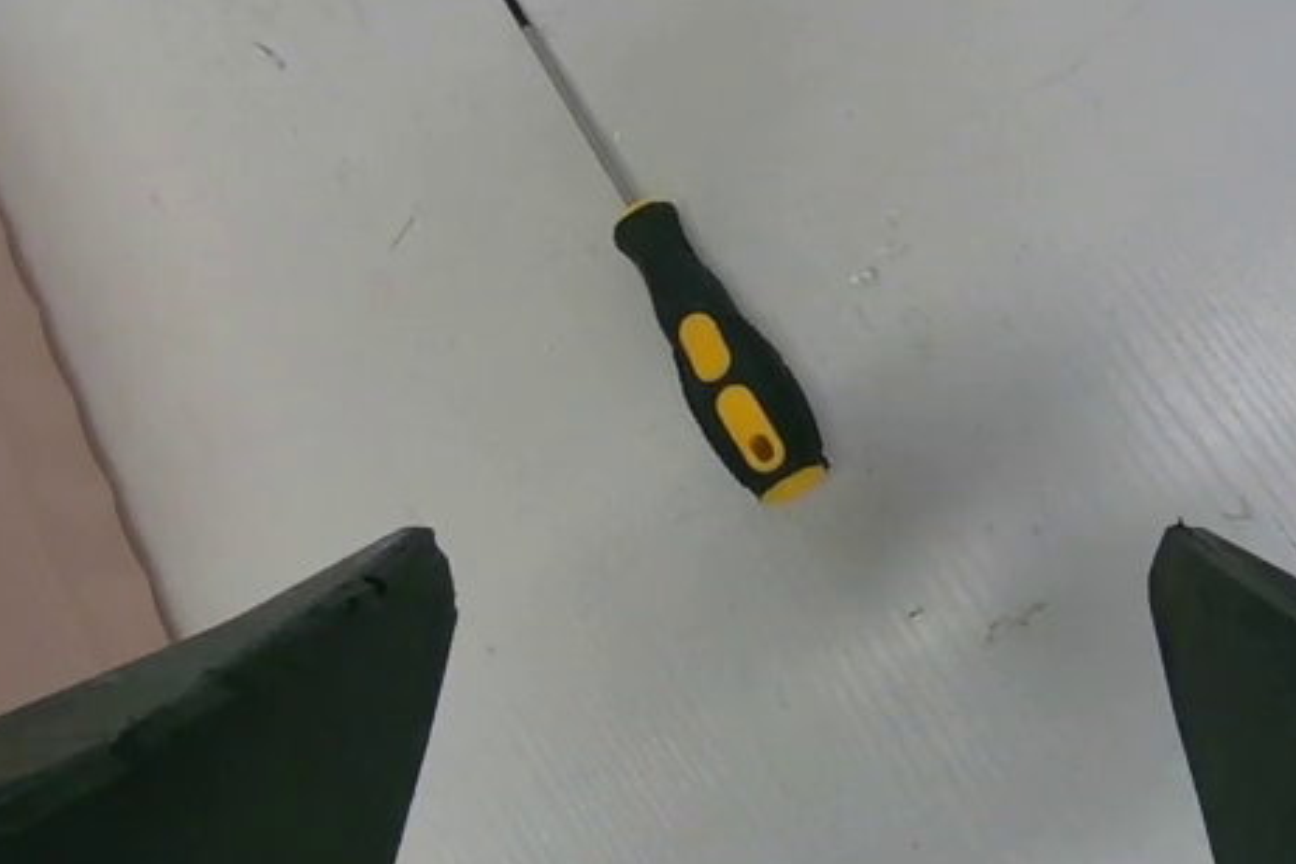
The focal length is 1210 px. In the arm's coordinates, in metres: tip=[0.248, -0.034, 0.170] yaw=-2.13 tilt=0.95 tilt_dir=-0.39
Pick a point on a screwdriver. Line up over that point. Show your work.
Screwdriver: at (750, 413)
Where the gripper would land: (949, 513)
Offset right in the picture ≈ -0.045 m
Offset up in the picture ≈ 0.024 m
Picture right, in the arm's axes = (cos(yaw), sin(yaw)) = (cos(-2.13), sin(-2.13)) = (-0.531, -0.848)
Picture up, in the arm's axes = (-sin(yaw), cos(yaw)) = (0.848, -0.531)
Move = offset right · picture right + offset up · picture up = -0.045 · (-0.531, -0.848) + 0.024 · (0.848, -0.531) = (0.044, 0.025) m
New position = tip + move = (0.248, -0.034) + (0.044, 0.025) = (0.292, -0.009) m
Distance to move = √(0.044² + 0.025²) = 0.051 m
Lined up before moving (within 0.02 m)? 0.051 ≥ 0.02, so no
